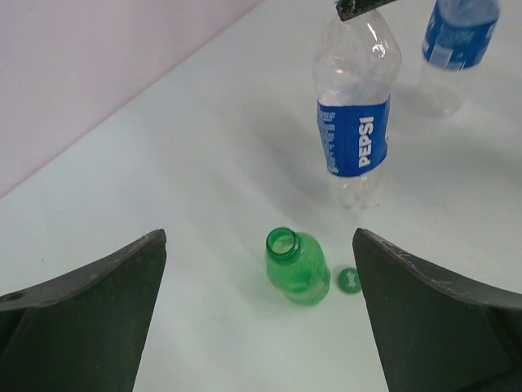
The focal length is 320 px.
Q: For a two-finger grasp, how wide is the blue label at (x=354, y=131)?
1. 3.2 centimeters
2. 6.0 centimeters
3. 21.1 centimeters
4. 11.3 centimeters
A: 2
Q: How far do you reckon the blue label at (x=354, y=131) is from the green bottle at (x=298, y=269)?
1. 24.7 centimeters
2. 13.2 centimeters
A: 2
